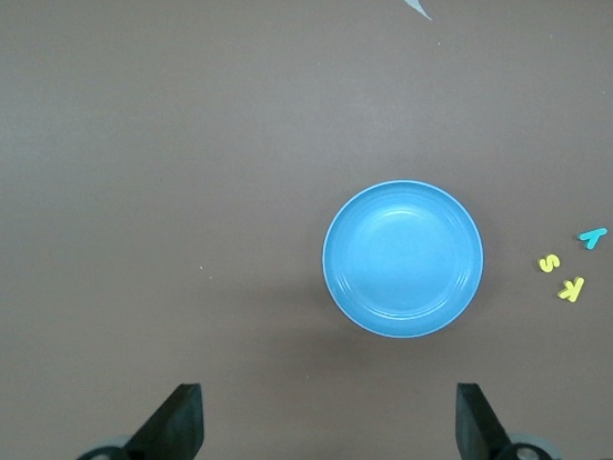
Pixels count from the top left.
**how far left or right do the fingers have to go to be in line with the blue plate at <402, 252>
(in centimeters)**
Looks like 6.7 centimeters to the right.

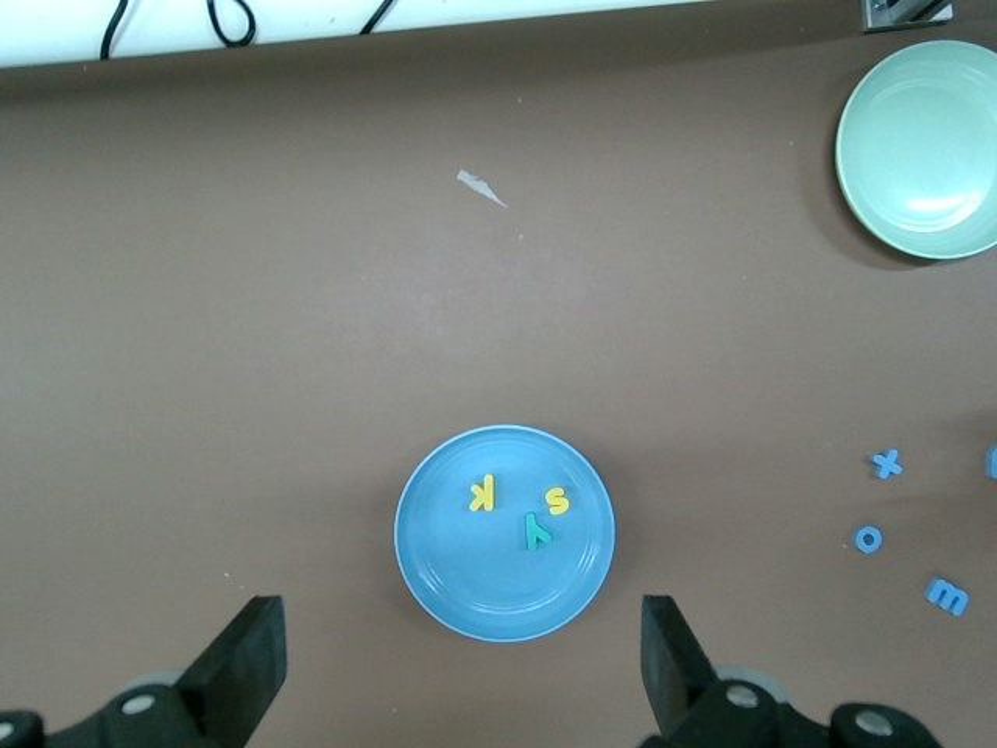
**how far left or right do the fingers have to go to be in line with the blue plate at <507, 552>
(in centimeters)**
Looks like 1.3 centimeters to the right.

